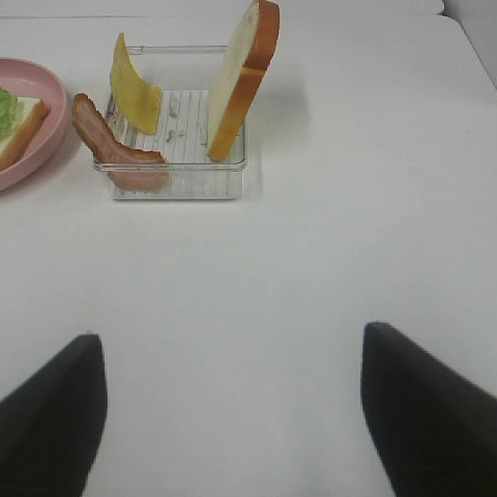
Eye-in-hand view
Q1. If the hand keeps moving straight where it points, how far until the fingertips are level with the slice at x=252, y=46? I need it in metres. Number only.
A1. 0.325

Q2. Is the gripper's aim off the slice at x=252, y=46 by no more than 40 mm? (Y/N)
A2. N

